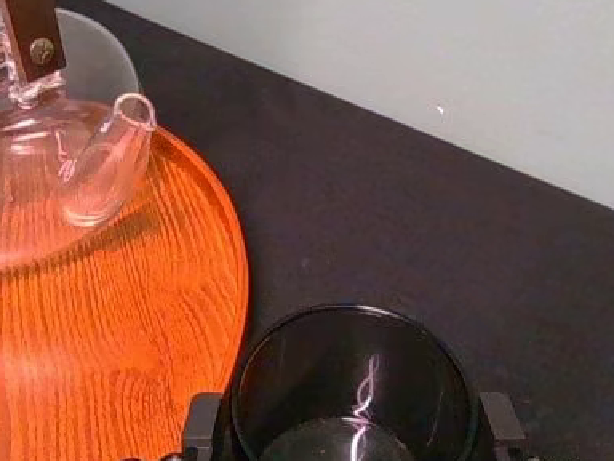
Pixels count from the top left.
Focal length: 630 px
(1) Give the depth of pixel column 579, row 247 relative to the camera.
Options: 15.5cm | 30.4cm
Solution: 30.4cm
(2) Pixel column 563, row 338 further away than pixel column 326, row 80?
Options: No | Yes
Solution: No
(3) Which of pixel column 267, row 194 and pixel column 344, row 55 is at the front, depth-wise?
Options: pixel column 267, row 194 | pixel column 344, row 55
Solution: pixel column 267, row 194
